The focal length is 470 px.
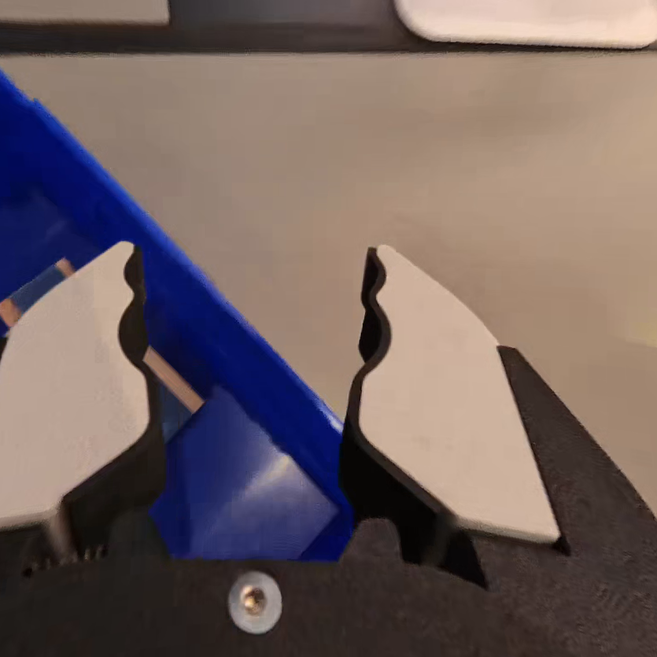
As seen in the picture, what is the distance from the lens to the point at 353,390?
0.085 meters

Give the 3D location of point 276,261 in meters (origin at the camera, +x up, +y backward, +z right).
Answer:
(0.042, -0.279, -0.034)

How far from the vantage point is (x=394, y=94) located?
1.035 ft

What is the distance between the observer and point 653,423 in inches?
13.59

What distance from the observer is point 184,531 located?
0.821 feet

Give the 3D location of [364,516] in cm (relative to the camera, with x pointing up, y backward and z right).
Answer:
(-3.0, -8.2, 0.5)

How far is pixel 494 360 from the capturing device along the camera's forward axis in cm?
9.4

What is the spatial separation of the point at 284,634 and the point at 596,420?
33.0cm

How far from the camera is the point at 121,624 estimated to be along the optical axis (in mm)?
48

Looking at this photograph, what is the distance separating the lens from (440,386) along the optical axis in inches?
3.43

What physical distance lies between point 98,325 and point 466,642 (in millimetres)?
75

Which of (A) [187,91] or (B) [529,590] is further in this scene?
(A) [187,91]

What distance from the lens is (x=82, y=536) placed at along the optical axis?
0.064m

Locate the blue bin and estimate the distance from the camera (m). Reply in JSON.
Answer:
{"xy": [125, 200], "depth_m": 0.157}

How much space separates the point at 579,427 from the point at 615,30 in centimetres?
42.0

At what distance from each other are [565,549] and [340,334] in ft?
0.731
